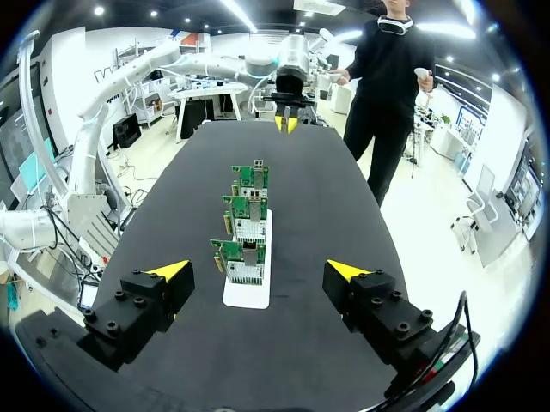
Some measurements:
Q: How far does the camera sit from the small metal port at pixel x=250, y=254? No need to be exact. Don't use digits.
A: Twenty centimetres.
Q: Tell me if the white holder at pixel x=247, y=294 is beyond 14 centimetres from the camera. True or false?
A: True.
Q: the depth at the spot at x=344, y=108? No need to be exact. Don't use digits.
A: Three hundred thirty-nine centimetres.
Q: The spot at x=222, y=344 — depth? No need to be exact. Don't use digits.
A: Twenty-two centimetres.
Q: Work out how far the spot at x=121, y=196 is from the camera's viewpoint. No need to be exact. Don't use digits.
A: One hundred thirty centimetres.
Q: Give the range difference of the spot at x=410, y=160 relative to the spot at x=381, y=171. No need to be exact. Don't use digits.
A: One hundred eighteen centimetres.
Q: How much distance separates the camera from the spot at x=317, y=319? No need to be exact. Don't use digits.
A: Twenty-five centimetres.
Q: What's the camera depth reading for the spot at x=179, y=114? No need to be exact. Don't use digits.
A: Two hundred thirty-one centimetres.
